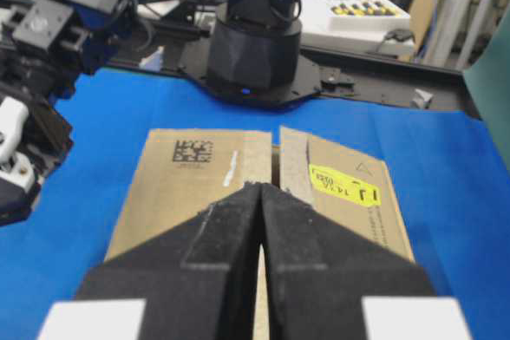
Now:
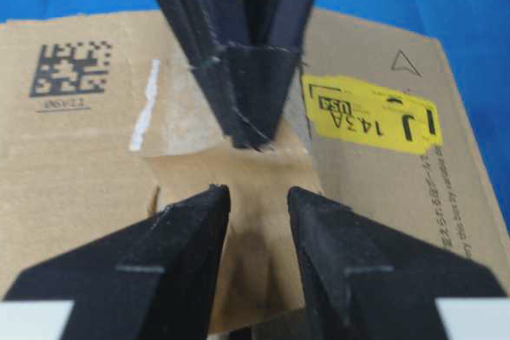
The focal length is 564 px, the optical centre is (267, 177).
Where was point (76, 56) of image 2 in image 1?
[195, 146]
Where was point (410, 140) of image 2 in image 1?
[362, 200]
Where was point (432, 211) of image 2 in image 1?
[370, 229]
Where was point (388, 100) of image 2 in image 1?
[352, 181]
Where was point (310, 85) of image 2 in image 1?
[313, 168]
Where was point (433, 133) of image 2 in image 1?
[375, 199]
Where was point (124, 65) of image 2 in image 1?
[219, 152]
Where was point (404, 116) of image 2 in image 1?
[360, 190]
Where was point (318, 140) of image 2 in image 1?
[315, 191]
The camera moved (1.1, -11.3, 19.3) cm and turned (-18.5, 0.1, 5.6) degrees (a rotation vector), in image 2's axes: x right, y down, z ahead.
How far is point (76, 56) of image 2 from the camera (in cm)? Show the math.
Match in image 1: (195, 146)
Lens distortion: small
With the camera's turn undone = (195, 146) rotated by (18.5, -0.1, -5.6) degrees = (177, -38)
Disparity in x = 177 - 76 = 101 px
Pixels from centre = 177 - 267 = -90 px
Depth = (focal length · move right - pixels from centre · move ahead) / disparity = (564 · 1.1 - (-90) · 19.3) / 101 = (620.4 - (-1737)) / 101 = 2357.4 / 101 = 23.3 cm
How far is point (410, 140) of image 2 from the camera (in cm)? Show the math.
Match in image 1: (362, 200)
Lens distortion: small
With the camera's turn undone = (362, 200) rotated by (18.5, -0.1, -5.6) degrees = (358, 4)
Disparity in y = 4 - 140 = -136 px
Pixels from centre = 4 - 177 = -173 px
Depth = (focal length · move down - pixels from centre · move ahead) / disparity = (564 · (-11.3) - (-173) · 19.3) / (-136) = (-6373.2 - (-3338.9)) / (-136) = -3034.3 / (-136) = 22.3 cm
